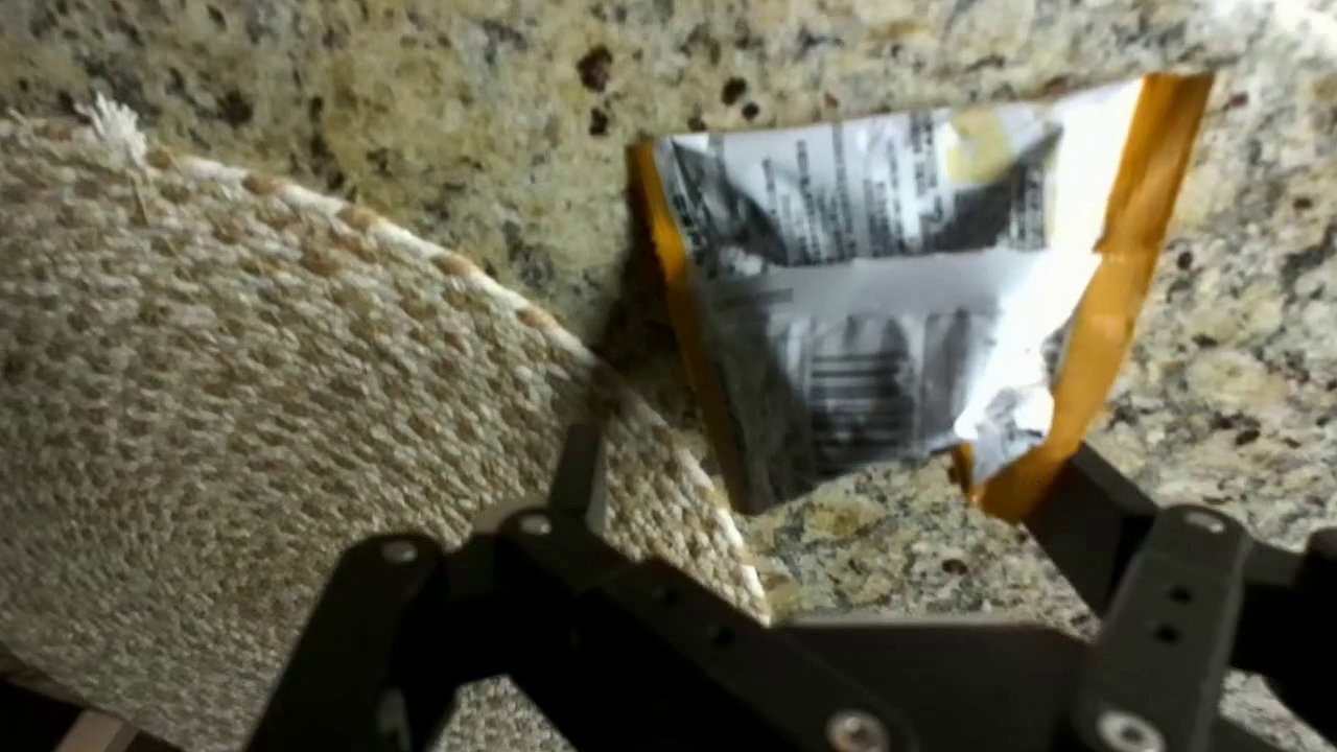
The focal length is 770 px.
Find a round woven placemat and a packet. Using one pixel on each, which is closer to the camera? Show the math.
Round woven placemat: pixel (261, 418), depth ≈ 24.3 cm
Packet: pixel (877, 303), depth ≈ 15.0 cm
Depths: 15.0 < 24.3
Answer: packet
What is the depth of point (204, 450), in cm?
25.8
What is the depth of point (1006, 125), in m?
0.147
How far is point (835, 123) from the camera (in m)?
0.156
